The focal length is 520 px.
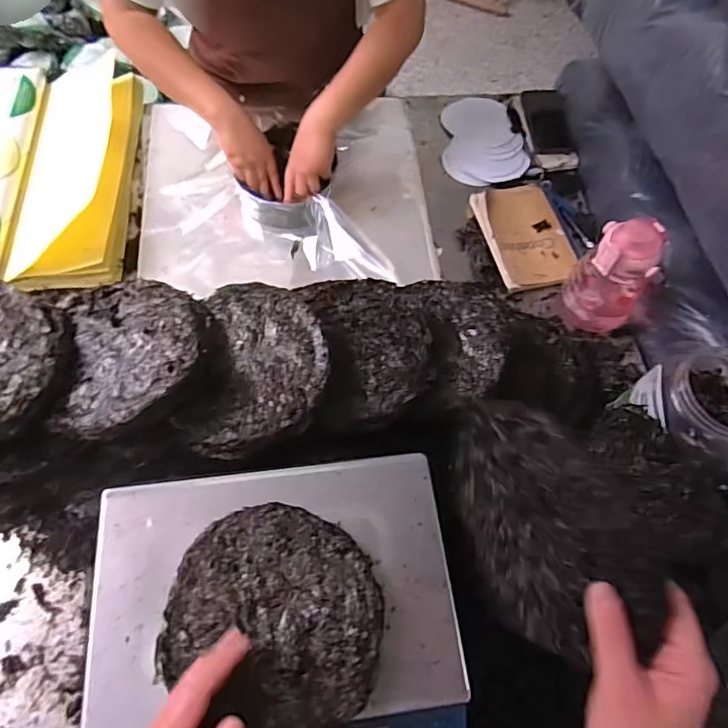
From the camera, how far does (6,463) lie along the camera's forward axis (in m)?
0.555

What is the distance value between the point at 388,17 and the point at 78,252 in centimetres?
58.9

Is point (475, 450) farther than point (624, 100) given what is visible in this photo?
No

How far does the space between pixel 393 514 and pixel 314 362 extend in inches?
7.31

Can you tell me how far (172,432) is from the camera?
602 millimetres

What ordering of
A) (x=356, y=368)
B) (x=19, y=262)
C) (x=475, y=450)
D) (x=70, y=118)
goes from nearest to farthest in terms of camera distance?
1. (x=475, y=450)
2. (x=356, y=368)
3. (x=19, y=262)
4. (x=70, y=118)

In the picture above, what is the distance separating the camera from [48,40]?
163.8 cm

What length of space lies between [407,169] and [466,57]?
138.2 centimetres

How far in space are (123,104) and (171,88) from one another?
0.685 feet

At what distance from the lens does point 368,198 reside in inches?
36.38

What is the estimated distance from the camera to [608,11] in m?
0.865

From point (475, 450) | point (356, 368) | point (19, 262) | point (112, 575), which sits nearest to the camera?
point (475, 450)

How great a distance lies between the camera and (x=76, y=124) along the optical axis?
3.140ft

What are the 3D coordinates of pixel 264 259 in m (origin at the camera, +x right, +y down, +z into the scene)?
(-0.167, -0.175, 0.881)

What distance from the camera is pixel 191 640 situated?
46.0 cm

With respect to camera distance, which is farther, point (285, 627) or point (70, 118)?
point (70, 118)

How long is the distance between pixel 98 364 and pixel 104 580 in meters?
0.215

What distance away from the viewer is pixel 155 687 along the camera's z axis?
447mm

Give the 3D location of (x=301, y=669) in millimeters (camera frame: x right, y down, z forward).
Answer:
(-54, 264, 454)

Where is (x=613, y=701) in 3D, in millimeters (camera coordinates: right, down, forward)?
(148, 201, 313)

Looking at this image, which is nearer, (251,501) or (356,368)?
(251,501)

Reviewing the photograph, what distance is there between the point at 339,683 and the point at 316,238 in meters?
0.621

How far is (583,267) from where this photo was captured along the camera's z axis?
2.549 ft
